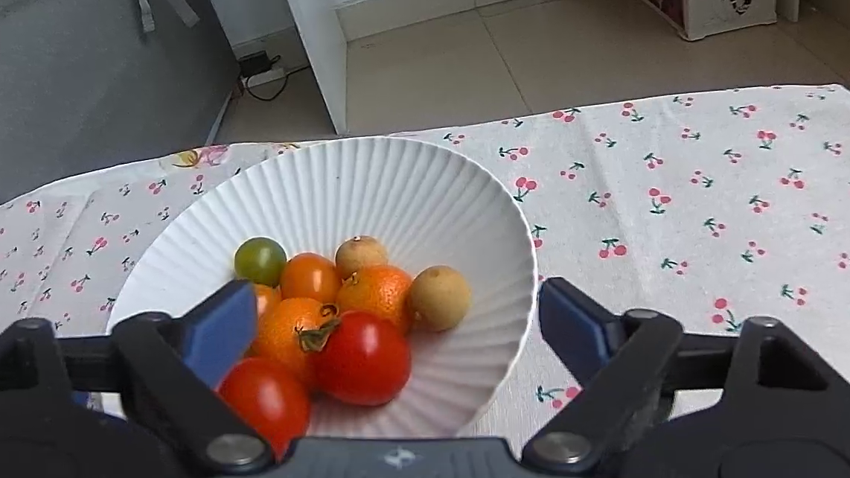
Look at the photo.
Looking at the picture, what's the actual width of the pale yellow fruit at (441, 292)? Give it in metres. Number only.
0.024

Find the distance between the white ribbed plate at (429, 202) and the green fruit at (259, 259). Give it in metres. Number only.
0.089

